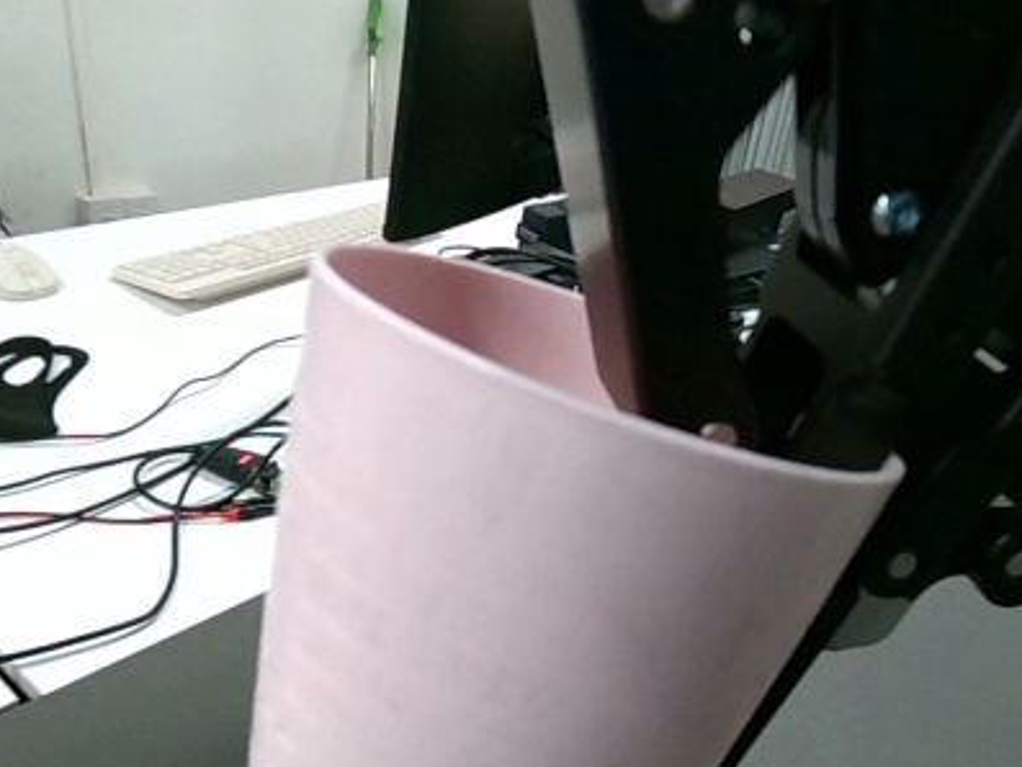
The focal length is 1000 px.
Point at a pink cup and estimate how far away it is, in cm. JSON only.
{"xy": [541, 595], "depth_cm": 11.5}
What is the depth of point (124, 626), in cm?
66.9
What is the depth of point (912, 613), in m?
0.815
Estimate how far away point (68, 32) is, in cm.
200.6
